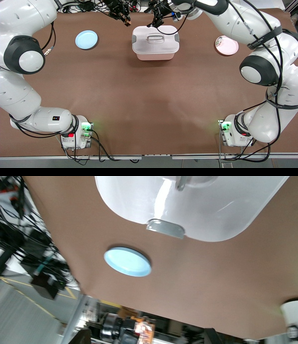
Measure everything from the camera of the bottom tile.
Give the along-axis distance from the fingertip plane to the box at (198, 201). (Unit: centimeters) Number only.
11.8

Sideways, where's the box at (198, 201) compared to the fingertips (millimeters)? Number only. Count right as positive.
65

